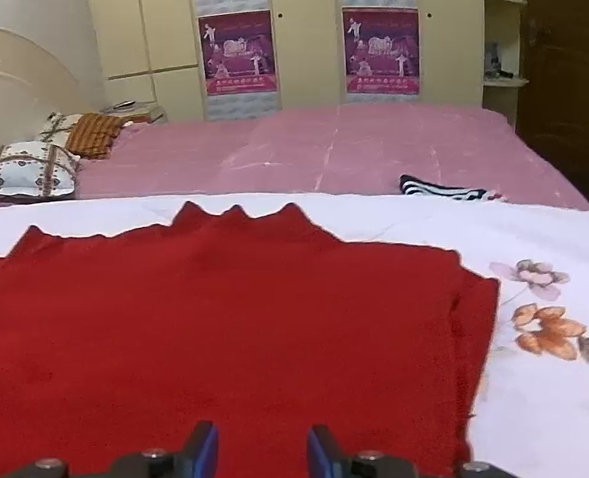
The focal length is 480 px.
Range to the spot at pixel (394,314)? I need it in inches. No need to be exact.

11 in

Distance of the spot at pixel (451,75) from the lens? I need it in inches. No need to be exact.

94 in

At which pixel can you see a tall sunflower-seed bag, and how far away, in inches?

I can't spot any tall sunflower-seed bag.

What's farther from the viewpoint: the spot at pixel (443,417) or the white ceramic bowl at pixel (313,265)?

I can't spot any white ceramic bowl.

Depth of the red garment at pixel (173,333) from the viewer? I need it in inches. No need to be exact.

11 in

